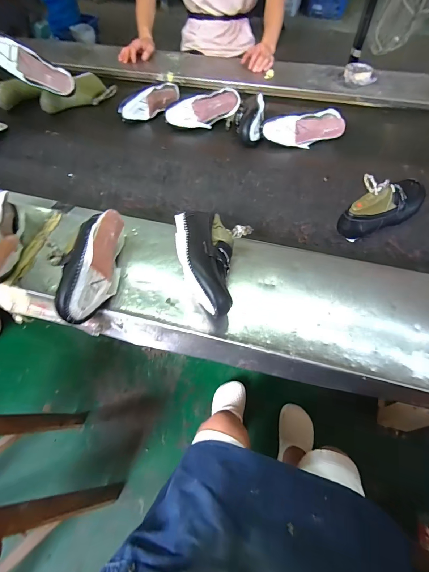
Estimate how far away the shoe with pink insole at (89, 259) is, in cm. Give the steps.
Edges: (109, 209), (77, 325)
Actual size across the view ≈ 21.1 cm
Size in pixels = √((109 − 77)² + (325 − 209)²) = 120 px
Focal length ≈ 290 px
Distance from the camera = focal length × actual size ÷ size in pixels = 290 × 21.1 ÷ 120 = 51.0 cm
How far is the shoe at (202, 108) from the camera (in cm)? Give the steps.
Edges: (166, 122), (240, 103)
Actual size across the view ≈ 23.4 cm
Size in pixels = √((240 − 166)² + (122 − 103)²) = 76 px
Distance from the camera = focal length × actual size ÷ size in pixels = 290 × 23.4 ÷ 76 = 89.3 cm
